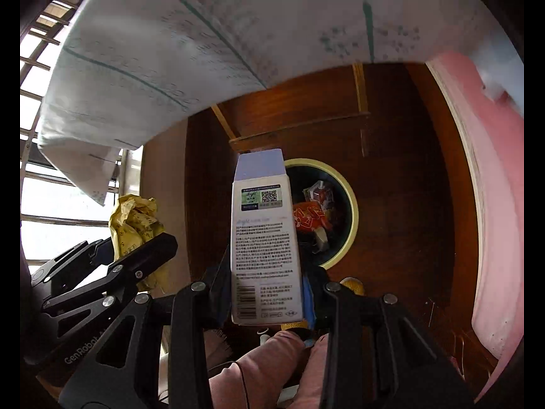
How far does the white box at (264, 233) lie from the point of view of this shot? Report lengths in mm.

106 mm

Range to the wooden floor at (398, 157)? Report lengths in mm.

521 mm

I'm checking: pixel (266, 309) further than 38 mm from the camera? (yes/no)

Yes

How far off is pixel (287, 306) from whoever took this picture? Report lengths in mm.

84 mm

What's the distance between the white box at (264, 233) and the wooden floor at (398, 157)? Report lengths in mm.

615 mm

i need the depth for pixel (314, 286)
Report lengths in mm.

81 mm

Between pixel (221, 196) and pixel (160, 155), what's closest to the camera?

Pixel (160, 155)

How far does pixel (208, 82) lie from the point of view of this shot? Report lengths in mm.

120 mm

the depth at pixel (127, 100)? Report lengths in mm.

114 mm

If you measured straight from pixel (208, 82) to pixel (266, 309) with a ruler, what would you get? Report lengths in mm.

151 mm

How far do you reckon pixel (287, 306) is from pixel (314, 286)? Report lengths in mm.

18 mm

